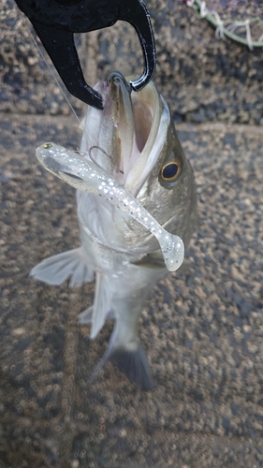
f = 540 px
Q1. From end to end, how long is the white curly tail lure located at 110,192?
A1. 3.1 inches

